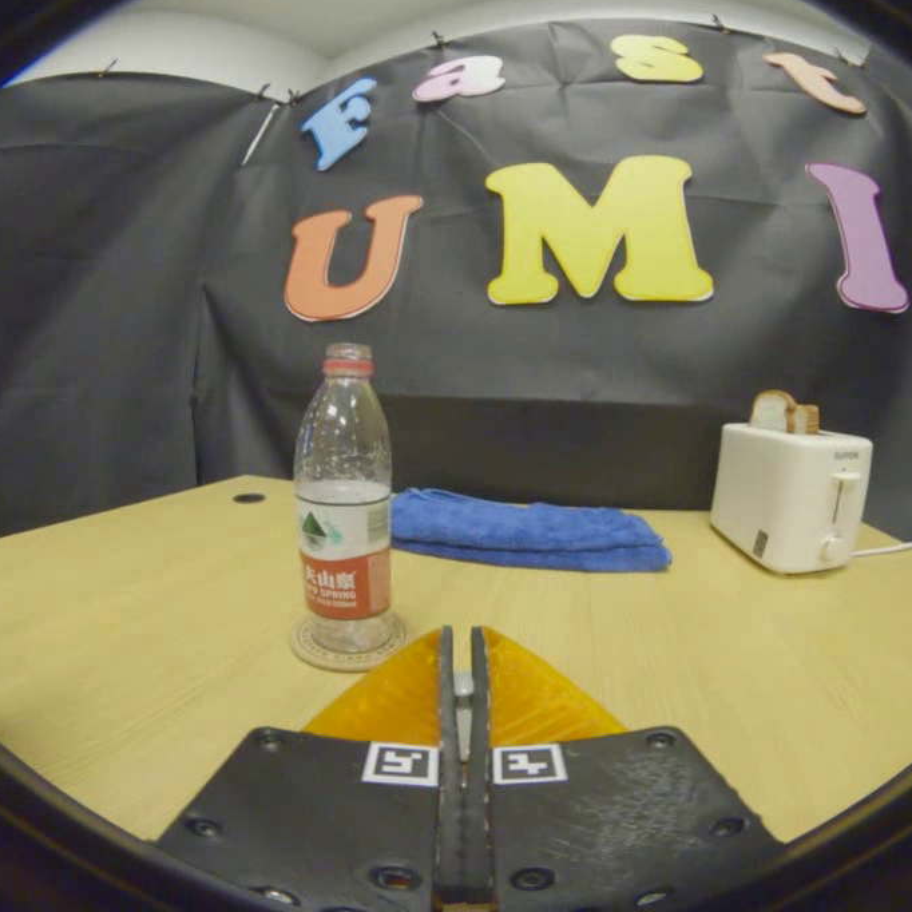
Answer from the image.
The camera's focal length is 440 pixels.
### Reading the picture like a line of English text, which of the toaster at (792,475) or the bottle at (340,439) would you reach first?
the bottle

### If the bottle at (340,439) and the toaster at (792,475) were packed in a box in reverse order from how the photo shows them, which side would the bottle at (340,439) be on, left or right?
right

